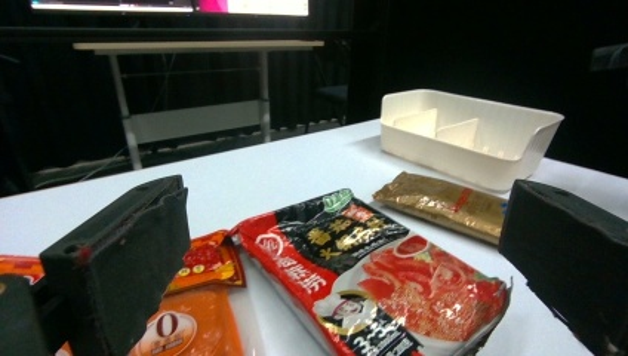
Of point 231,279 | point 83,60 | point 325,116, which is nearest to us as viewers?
point 231,279

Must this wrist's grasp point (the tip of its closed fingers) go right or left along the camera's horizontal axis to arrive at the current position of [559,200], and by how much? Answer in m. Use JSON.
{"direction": "right", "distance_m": 0.049}

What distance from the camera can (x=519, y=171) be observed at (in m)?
0.419

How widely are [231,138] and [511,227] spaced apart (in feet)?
7.939

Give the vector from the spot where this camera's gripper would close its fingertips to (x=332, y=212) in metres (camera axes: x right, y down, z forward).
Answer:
(0.010, 0.028, 0.225)

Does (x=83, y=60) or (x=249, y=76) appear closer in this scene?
(x=83, y=60)

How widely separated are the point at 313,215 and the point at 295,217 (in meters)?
0.020

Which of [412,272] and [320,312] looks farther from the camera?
[412,272]

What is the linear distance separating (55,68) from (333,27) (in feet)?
6.139

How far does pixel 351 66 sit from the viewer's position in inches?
62.78

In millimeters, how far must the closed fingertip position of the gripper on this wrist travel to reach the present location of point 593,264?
68

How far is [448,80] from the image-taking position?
123.1 cm

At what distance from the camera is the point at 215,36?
1132 millimetres

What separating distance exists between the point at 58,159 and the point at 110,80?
0.545 metres

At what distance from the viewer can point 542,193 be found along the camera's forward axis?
8.0 cm

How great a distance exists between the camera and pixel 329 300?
21.7 cm

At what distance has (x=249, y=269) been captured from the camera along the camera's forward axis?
0.942 ft

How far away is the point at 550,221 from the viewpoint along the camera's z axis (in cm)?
7.6

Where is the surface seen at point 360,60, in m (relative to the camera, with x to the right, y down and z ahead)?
(0.224, -0.573, 1.554)

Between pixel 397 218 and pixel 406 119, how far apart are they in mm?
225

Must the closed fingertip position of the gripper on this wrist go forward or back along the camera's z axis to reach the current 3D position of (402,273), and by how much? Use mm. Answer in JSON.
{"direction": "forward", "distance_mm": 117}

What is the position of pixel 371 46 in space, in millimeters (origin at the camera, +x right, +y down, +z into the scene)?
(267, -621, 1512)

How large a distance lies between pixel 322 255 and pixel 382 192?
0.147 metres

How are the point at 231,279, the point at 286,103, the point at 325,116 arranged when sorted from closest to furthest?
the point at 231,279 → the point at 286,103 → the point at 325,116

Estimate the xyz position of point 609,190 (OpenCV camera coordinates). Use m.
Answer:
(0.415, 0.017, 0.449)

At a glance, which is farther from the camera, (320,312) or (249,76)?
(249,76)

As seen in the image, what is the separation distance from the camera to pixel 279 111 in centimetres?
256.5
